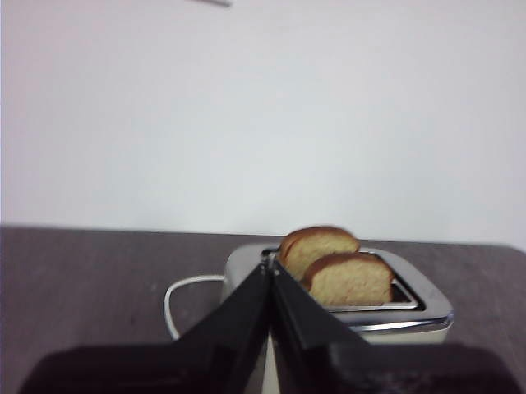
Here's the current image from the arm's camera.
**Question:** Test item: indicate whether the brown crust located at (x=327, y=260) is located left or right of the gripper.
**Answer:** right

**Question:** how far to strafe and how far to raise or lower to aim at the bread located at (x=342, y=278)
Use cm. Number only. Positive means left and up.
**Answer:** [-7.5, -13.9]

**Question:** What's the range from the camera to the brown crust located at (x=327, y=260), in cm? Number only.
**Answer:** 38.0

